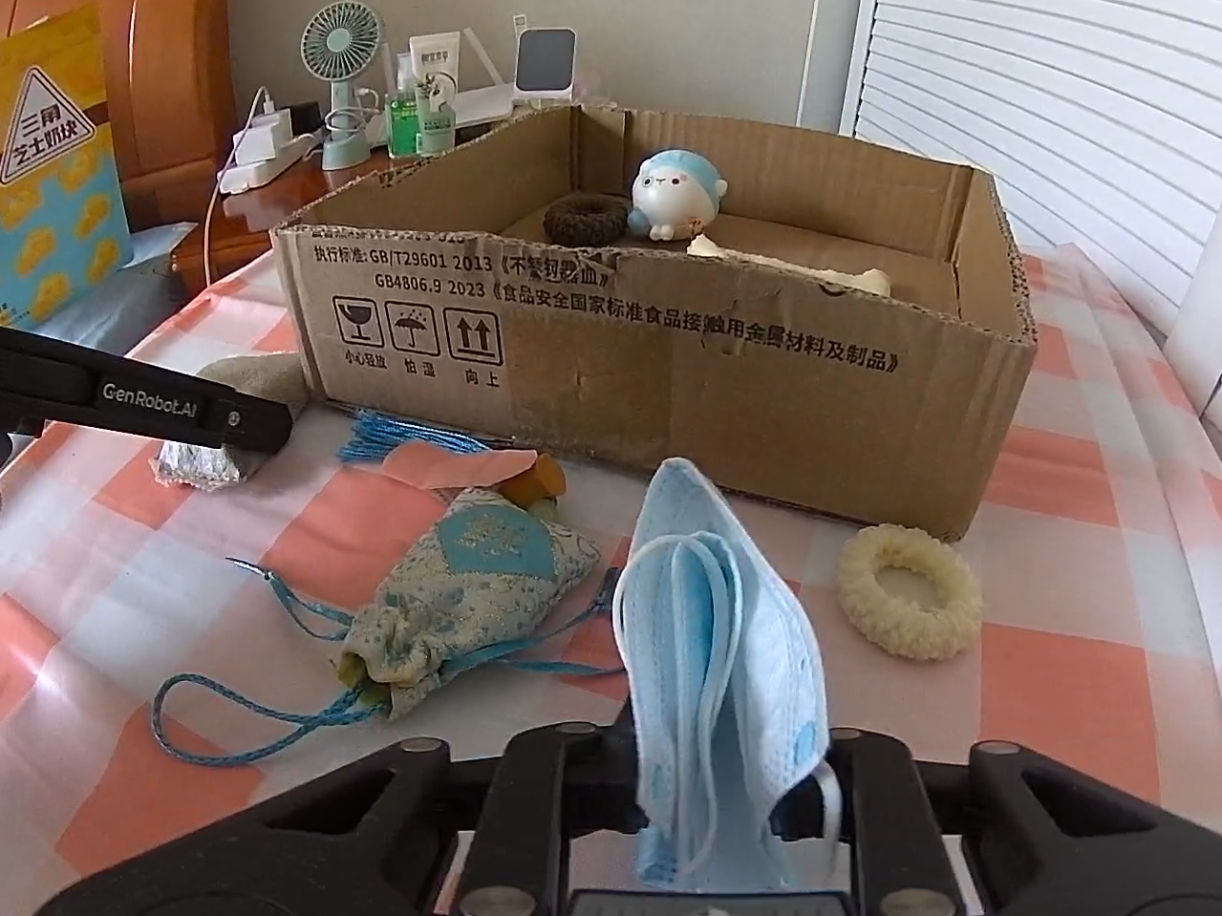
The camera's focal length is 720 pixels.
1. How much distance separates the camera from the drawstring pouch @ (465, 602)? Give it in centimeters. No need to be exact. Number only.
17
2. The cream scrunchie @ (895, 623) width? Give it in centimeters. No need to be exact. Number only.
5
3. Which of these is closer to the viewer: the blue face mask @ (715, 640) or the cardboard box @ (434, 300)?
blue face mask
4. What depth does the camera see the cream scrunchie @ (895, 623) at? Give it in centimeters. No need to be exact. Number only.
19
